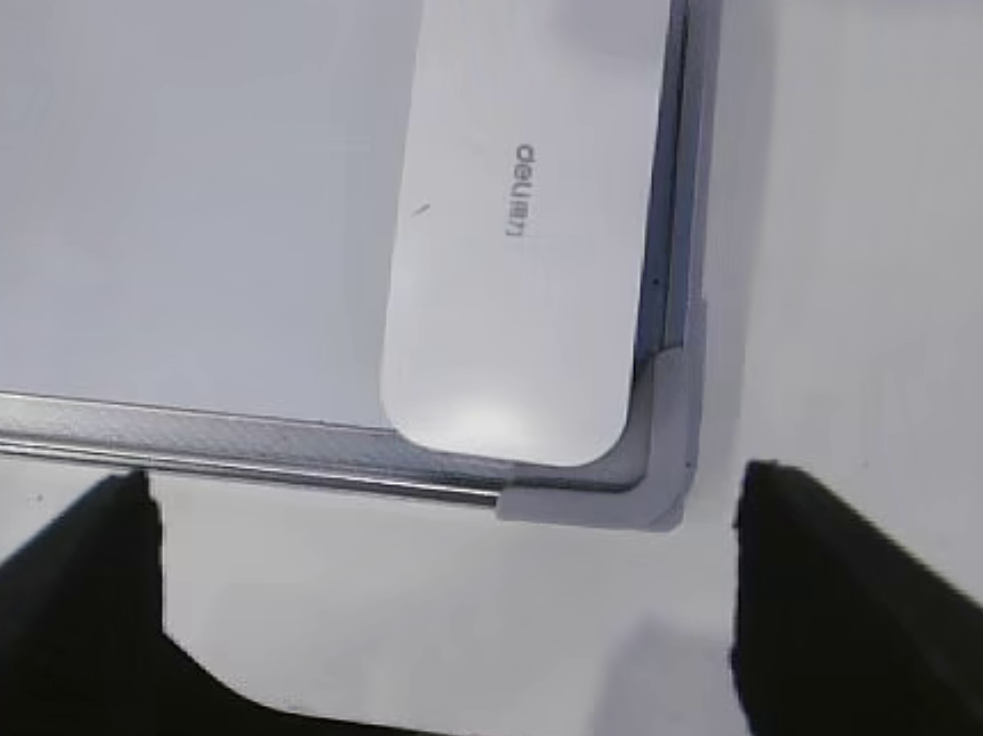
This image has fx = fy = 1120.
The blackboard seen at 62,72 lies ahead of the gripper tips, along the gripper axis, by 23 centimetres.
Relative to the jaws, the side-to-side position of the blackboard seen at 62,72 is 11 centimetres left.
